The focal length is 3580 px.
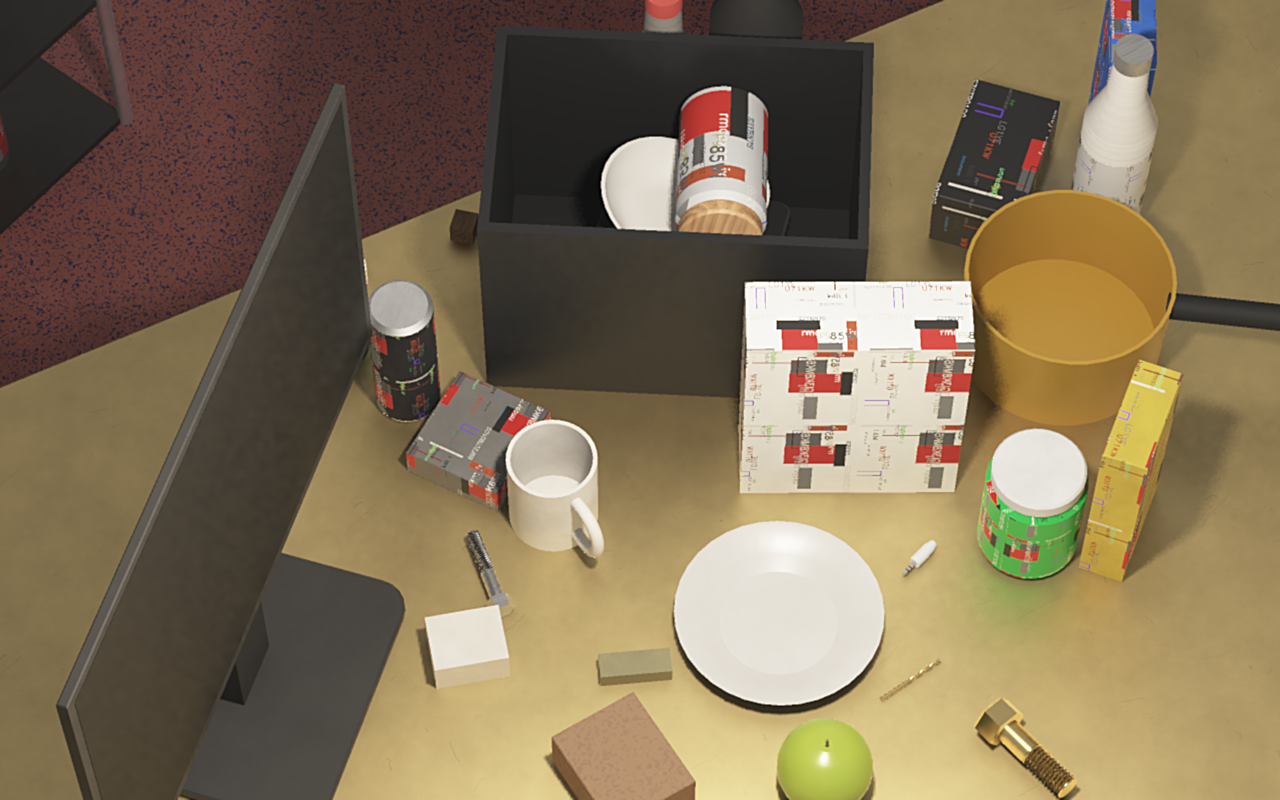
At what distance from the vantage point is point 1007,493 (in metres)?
2.74

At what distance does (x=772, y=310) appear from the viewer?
8.903ft

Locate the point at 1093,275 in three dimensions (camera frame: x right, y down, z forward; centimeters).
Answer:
(37.8, -10.4, 298.0)

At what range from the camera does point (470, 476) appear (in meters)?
2.85

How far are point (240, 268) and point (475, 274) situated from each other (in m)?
1.12

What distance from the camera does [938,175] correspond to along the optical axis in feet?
9.98

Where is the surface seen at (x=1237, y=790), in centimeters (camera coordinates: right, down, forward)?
(45.6, 29.8, 272.9)

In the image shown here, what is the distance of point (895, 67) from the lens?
122.15 inches

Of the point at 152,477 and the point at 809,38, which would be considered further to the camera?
the point at 809,38

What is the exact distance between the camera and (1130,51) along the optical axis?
2820 millimetres

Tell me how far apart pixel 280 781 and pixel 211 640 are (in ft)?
0.63

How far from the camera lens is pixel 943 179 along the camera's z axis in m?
2.96

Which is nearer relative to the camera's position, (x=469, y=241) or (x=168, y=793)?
(x=168, y=793)

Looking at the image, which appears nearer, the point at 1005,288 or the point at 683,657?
the point at 683,657

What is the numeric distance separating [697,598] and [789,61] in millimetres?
435

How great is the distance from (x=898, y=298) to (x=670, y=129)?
0.31 metres

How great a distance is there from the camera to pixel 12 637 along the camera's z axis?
9.184 feet
